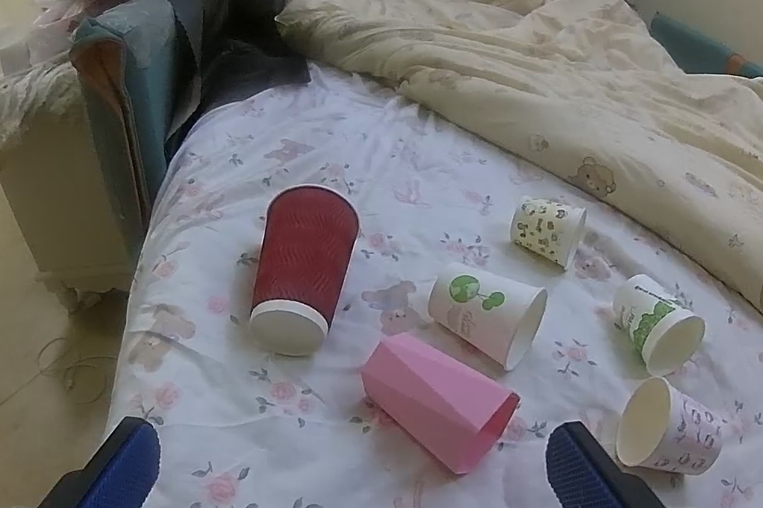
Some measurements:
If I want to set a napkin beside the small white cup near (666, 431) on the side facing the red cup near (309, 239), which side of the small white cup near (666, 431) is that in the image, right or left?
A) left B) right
A) left
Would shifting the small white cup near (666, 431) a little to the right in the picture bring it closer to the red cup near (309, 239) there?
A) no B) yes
A) no
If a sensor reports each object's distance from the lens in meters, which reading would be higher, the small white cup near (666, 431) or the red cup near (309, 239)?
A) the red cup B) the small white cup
A) the red cup
